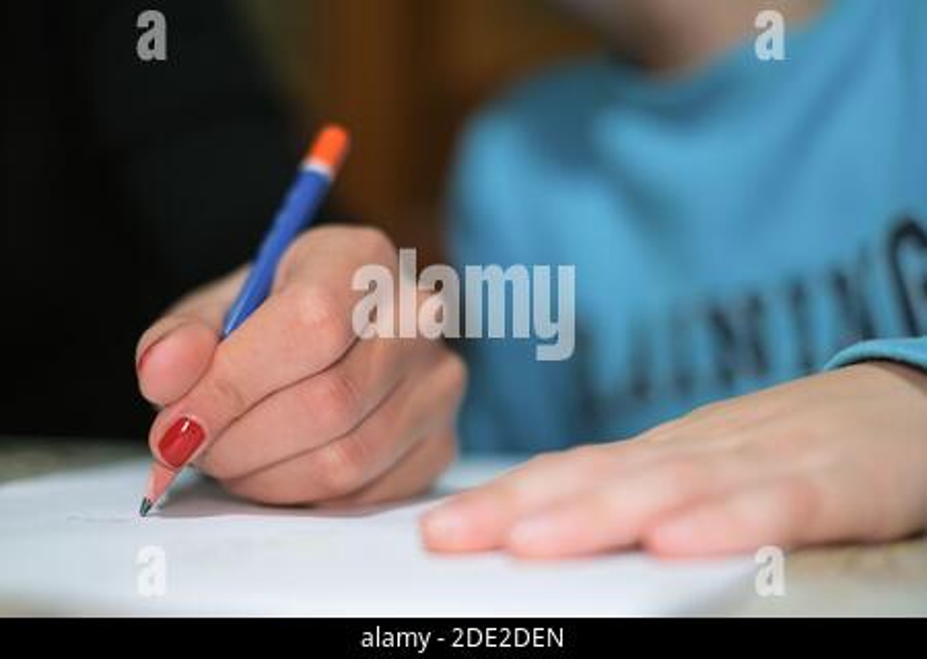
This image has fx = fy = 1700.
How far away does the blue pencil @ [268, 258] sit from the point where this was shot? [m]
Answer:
~0.536 meters
